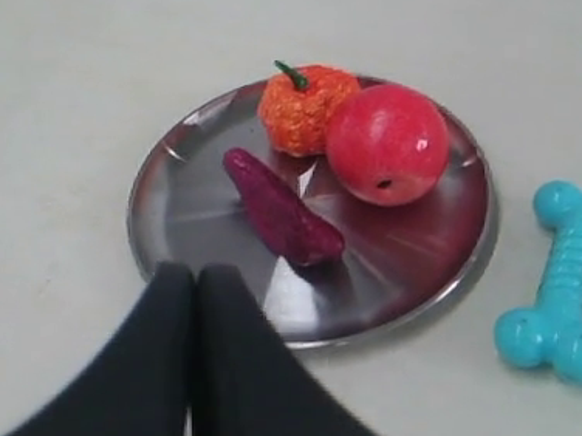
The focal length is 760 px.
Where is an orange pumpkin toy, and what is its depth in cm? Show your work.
Location: (297, 104)
Edge pixels: (284, 152), (323, 65)
Apparent size = sqrt((323 - 284)^2 + (152 - 65)^2) = 95 px
Physical size: about 7.6 cm
Distance from the camera = focal length * physical size / apparent size = 760 * 7.6 / 95 = 60.8 cm
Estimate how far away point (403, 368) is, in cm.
45.7
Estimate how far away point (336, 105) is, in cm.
56.8
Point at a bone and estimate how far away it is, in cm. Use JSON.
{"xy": [548, 333], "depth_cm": 42.8}
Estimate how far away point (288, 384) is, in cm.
8.2
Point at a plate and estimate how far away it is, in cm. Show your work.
Location: (415, 252)
Edge pixels: (132, 191), (493, 247)
Apparent size = sqrt((493 - 132)^2 + (247 - 191)^2) = 365 px
Physical size: about 26.1 cm
Distance from the camera = focal length * physical size / apparent size = 760 * 26.1 / 365 = 54.3 cm
